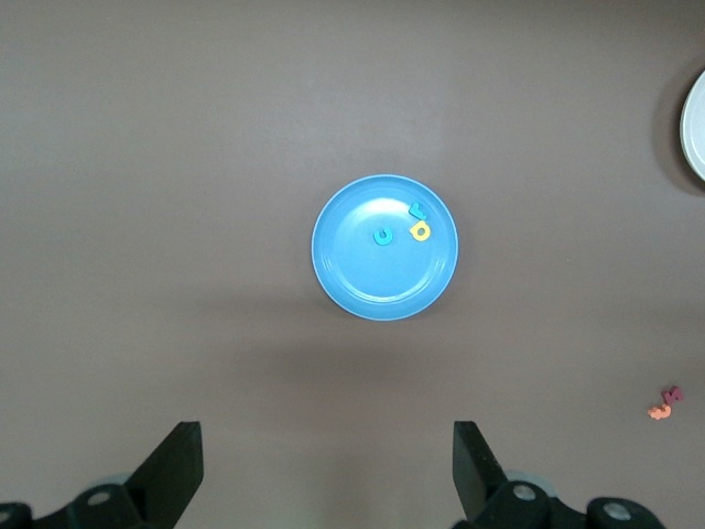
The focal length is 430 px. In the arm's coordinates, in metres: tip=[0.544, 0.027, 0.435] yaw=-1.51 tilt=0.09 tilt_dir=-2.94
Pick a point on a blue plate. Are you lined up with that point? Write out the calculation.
Blue plate: at (386, 236)
Where the gripper would land: (344, 257)
Offset right in the image ≈ 0.058 m
Offset up in the image ≈ 0.029 m
Image right, in the arm's axes = (cos(yaw), sin(yaw)) = (cos(-1.51), sin(-1.51)) = (0.061, -0.998)
Image up, in the arm's axes = (-sin(yaw), cos(yaw)) = (0.998, 0.061)
Move = offset right × image right + offset up × image up = 0.058 × (0.061, -0.998) + 0.029 × (0.998, 0.061) = (0.032, -0.056) m
Goal = tip + move = (0.544, 0.027) + (0.032, -0.056) = (0.576, -0.029) m
Distance to move = √(0.032² + (-0.056)²) = 0.064 m
Lined up (within 0.02 m)? 0.064 ≥ 0.02, so no
